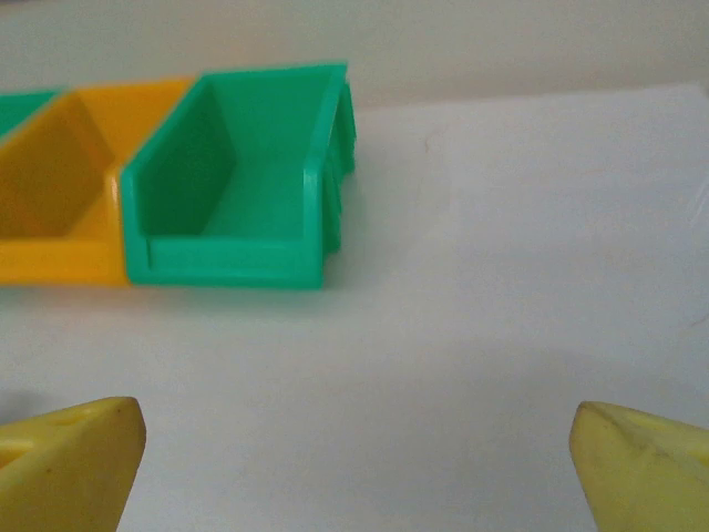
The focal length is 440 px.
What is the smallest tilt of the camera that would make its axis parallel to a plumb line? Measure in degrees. 44
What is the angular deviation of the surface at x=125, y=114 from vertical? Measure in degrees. 5
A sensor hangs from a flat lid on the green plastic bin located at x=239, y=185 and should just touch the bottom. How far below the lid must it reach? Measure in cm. 7.4
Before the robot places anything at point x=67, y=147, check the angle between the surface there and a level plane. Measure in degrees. 88
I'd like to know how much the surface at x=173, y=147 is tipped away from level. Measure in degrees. 89
